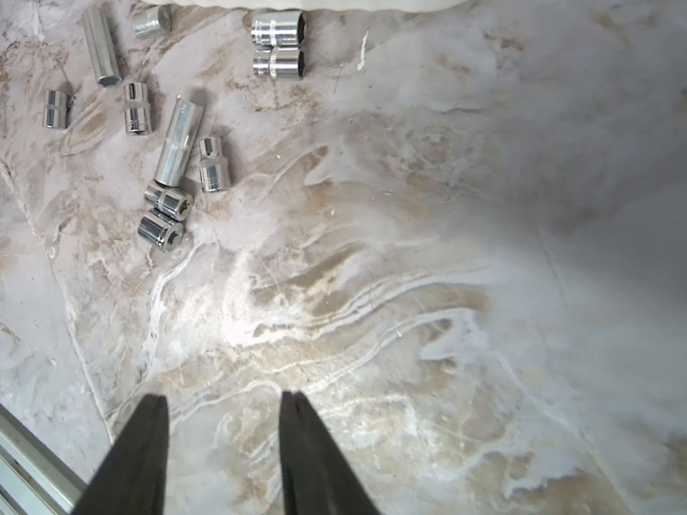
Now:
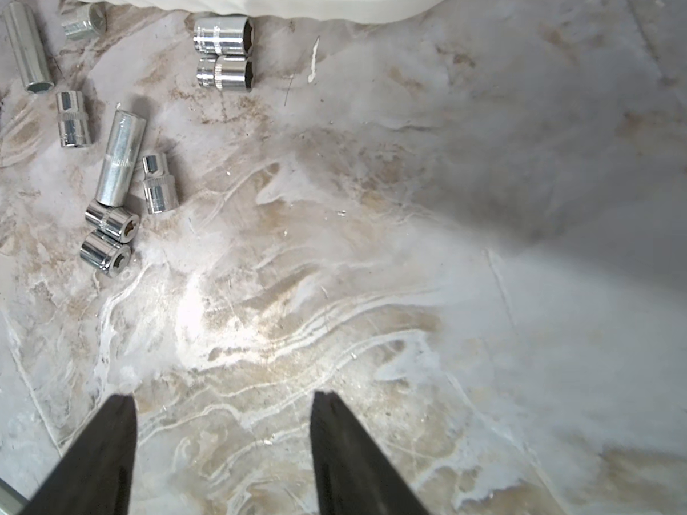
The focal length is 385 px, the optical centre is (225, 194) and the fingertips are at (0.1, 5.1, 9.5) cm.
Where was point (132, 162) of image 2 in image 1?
[189, 146]
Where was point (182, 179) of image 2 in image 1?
[234, 162]
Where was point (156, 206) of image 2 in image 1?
[210, 184]
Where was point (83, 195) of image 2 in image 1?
[142, 179]
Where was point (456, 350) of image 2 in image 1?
[505, 329]
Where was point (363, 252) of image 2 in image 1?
[409, 231]
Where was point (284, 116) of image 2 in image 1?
[333, 102]
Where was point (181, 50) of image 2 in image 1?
[238, 45]
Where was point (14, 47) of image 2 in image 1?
[89, 46]
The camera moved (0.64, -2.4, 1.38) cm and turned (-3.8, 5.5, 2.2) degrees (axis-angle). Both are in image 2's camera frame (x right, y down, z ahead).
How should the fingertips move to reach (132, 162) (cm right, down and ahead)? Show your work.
Same point in image 1: (189, 146)
Lens distortion: small
Corrected for the turn = (189, 146) rotated by (3.8, -5.5, -2.2) degrees = (148, 121)
Shift in y = 121 − 162 = -41 px
Pixels from centre = 121 − 194 = -73 px
Depth = (focal length × move down − pixels from centre × move ahead) ÷ shift = (385 × (-2.4) − (-73) × 1.38) ÷ (-41) = (-924 − (-100.74)) ÷ (-41) = -823.26 ÷ (-41) = 20.1 cm
Right of the camera ≈ -4.8 cm
Down from the camera ≈ -1.5 cm
Offset = (right, down, depth) − fingertips = (-4.8, -1.5, 20.1) − (0.1, 5.1, 9.5) = (-4.9, -6.6, 10.6) cm
Between the fingers? no
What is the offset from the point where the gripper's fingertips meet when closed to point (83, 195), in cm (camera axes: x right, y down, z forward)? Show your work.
Same point in image 1: (142, 179)
Lens distortion: small
Corrected for the turn = (142, 179) rotated by (3.8, -5.5, -2.2) degrees = (101, 157)
Shift in y = 157 − 195 = -38 px
Pixels from centre = 157 − 194 = -37 px
Depth = (focal length × move down − pixels from centre × move ahead) ÷ shift = (385 × (-2.4) − (-37) × 1.38) ÷ (-38) = (-924 − (-51.06)) ÷ (-38) = -872.94 ÷ (-38) = 23.0 cm
Right of the camera = (x − centre x) × depth ÷ focal length = (83 − 225) × 23.0 ÷ 385 = -8.5 cm
Down from the camera = (y − centre y) × depth ÷ focal length = (195 − 194) × 23.0 ÷ 385 = 0.1 cm
Offset = (right, down, depth) − fingertips = (-8.5, 0.1, 23.0) − (0.1, 5.1, 9.5) = (-8.6, -5.0, 13.5) cm
Between the fingers? no
